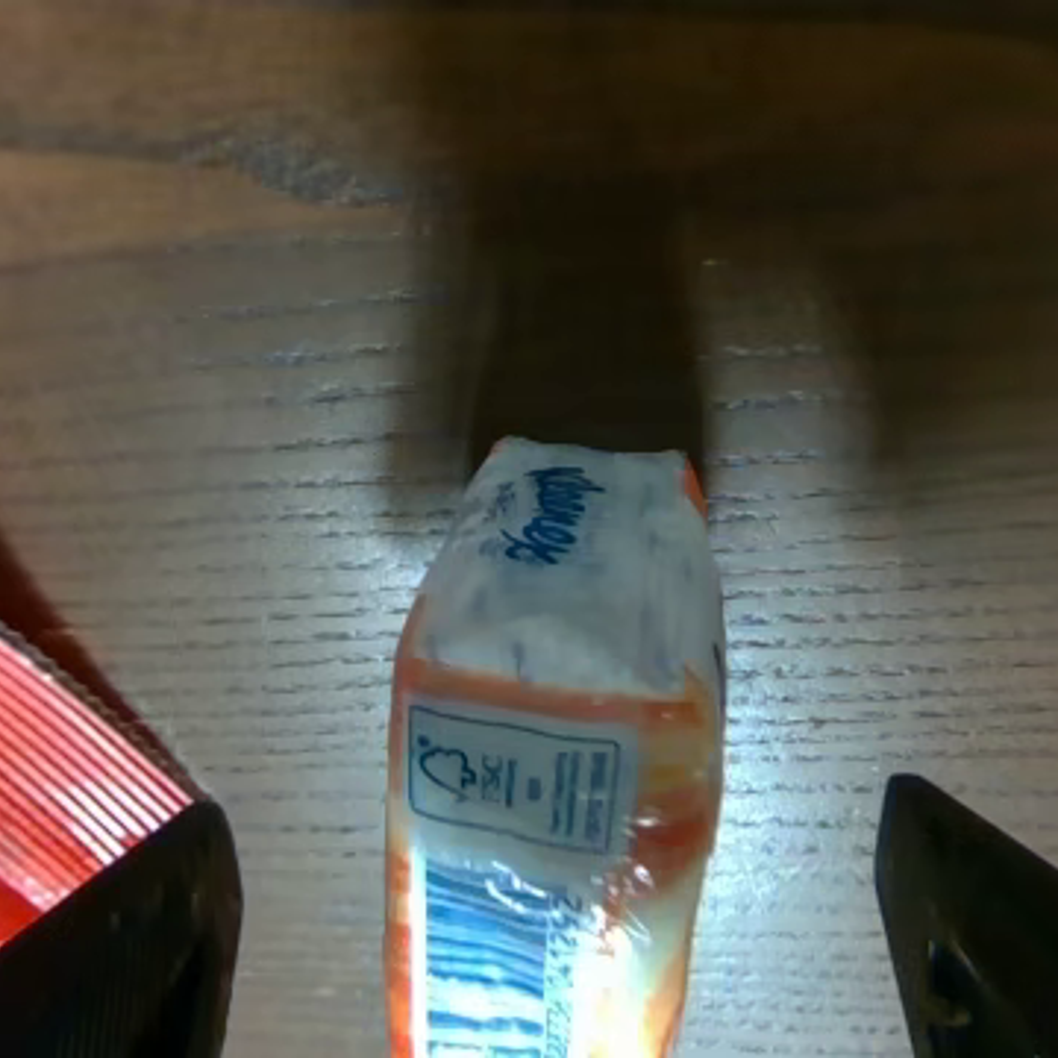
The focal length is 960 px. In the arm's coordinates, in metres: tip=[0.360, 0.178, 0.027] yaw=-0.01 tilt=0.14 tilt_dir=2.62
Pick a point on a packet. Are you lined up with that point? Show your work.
Packet: pixel (559, 665)
Going straight down, the gripper lands at: (533, 875)
Gap right in the picture: about 0.004 m
Gap up in the picture: about 0.029 m
Picture right, in the arm's axes = (cos(yaw), sin(yaw)) = (cos(-0.01), sin(-0.01)) = (1.000, -0.010)
Picture up, in the arm's axes = (-sin(yaw), cos(yaw)) = (0.010, 1.000)
Move = gap right * picture right + gap up * picture up = 0.004 * (1.000, -0.010) + 0.029 * (0.010, 1.000) = (0.004, 0.029) m
Target = tip + move = (0.360, 0.178) + (0.004, 0.029) = (0.364, 0.207) m
Length of the move = sqrt(0.004^2 + 0.029^2) = 0.029 m
Lined up (within 0.02 m)? 0.029 >= 0.02, so no
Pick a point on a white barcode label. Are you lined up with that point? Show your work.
White barcode label: pixel (506, 927)
Going straight down, the gripper lands at: (533, 875)
Gap right in the picture: about 0.000 m
Gap up in the picture: about 0.007 m (measured in the arm's xy plane; from this camera angle, the point appears below the landing spot)
Picture right, in the arm's axes = (cos(yaw), sin(yaw)) = (cos(-0.01), sin(-0.01)) = (1.000, -0.010)
Picture up, in the arm's axes = (-sin(yaw), cos(yaw)) = (0.010, 1.000)
Move = gap right * picture right + gap up * picture up = 0.000 * (1.000, -0.010) + 0.007 * (0.010, 1.000) = (0.000, 0.007) m
Target = tip + move = (0.360, 0.178) + (0.000, 0.007) = (0.360, 0.185) m
Length of the move = sqrt(0.000^2 + 0.007^2) = 0.007 m
Lined up (within 0.02 m)? 0.007 < 0.02, so yes
